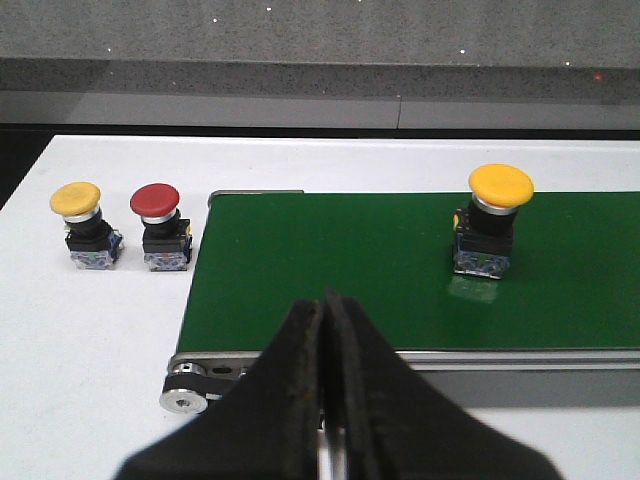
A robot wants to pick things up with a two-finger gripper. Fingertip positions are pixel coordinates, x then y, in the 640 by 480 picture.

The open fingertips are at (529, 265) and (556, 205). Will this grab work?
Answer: No

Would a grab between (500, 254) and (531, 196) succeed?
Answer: Yes

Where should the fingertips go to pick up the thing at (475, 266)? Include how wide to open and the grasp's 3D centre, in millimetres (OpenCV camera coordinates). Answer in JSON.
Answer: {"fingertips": [[444, 206], [539, 231]], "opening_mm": 62, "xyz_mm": [114, 0, 331]}

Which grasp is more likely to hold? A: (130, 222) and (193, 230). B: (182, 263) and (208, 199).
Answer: A

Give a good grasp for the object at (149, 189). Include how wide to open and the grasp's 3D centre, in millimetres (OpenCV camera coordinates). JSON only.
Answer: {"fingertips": [[125, 234], [197, 215]], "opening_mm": 60, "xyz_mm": [-134, 6, 417]}

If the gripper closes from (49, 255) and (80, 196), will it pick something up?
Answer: Yes

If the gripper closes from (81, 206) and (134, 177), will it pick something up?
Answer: No

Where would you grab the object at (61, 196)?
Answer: [[48, 236], [122, 210]]

